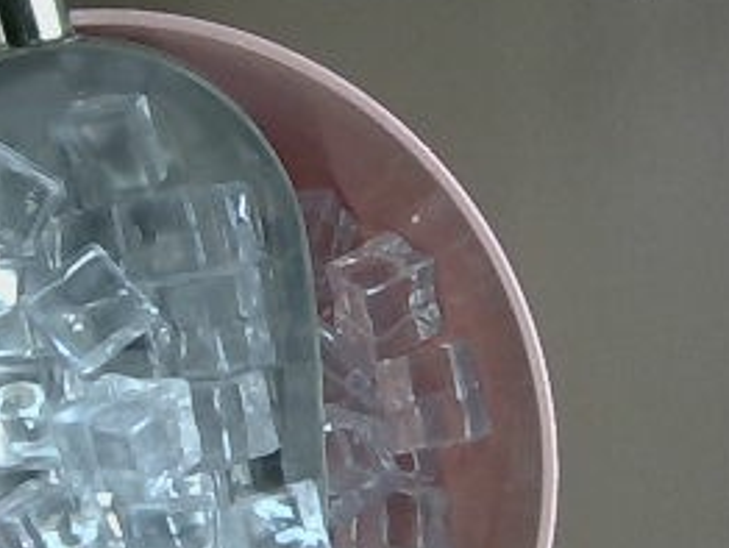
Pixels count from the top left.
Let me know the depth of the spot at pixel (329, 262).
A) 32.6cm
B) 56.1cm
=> A
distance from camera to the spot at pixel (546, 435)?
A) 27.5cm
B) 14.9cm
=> A
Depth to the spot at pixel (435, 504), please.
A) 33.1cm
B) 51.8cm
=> A
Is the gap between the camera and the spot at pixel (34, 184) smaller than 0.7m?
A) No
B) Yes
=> B
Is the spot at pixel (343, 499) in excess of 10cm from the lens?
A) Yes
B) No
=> A
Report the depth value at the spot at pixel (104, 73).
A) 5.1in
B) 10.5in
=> B
